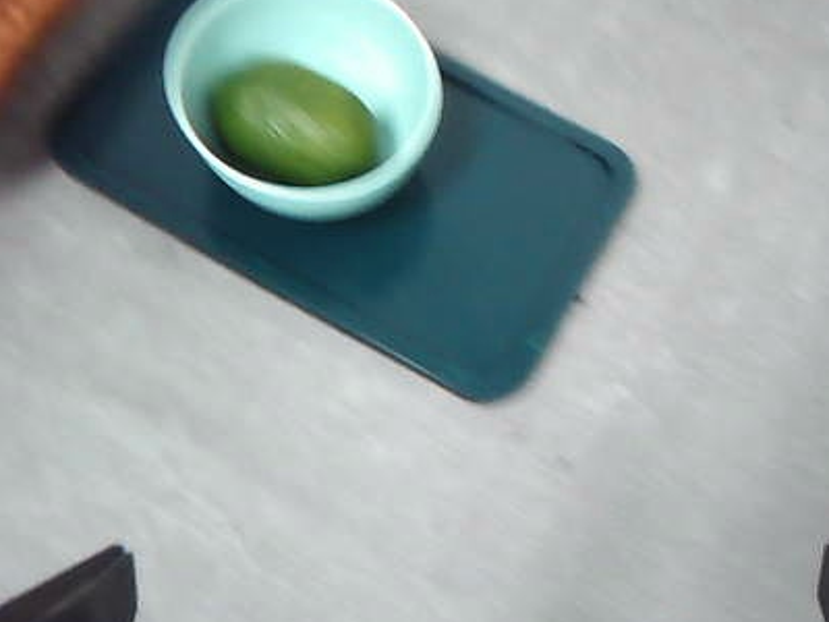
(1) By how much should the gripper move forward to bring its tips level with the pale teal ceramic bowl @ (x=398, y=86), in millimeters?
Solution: Around 369 mm to go.
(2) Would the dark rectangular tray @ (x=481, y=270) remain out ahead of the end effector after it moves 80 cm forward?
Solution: No
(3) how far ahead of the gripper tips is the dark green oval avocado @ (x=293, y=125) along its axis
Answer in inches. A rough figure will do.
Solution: 13 in along the approach axis.
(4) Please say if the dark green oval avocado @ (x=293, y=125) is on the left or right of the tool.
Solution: Going by the photo, left.
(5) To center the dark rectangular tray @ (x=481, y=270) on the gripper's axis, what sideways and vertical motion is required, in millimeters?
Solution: Move the gripper 2 mm right and 60 mm down.
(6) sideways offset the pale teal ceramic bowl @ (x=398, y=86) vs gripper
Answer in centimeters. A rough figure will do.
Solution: 4 cm left, approximately.
